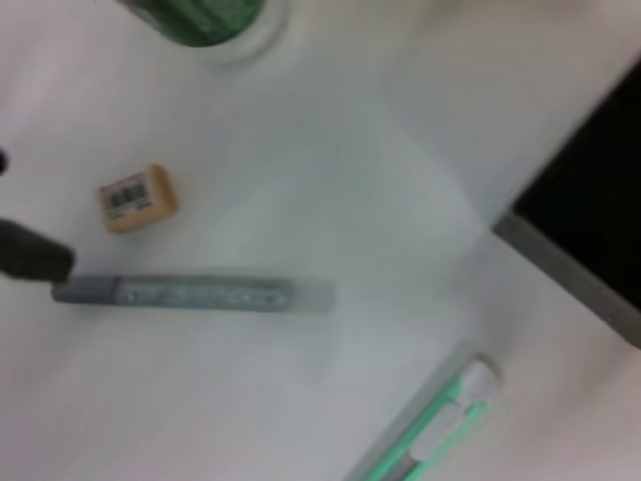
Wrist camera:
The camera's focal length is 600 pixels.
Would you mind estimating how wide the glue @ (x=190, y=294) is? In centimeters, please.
Maybe 1.5 centimeters.
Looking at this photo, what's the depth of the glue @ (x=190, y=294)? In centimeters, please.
Close to 26.8 centimeters.
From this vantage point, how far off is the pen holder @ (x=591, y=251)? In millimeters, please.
Its depth is about 147 millimeters.
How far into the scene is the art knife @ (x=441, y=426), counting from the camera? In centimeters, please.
Approximately 24.6 centimeters.
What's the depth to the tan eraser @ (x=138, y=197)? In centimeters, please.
27.5 centimeters.
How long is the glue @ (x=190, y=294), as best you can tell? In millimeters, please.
About 113 millimeters, I think.
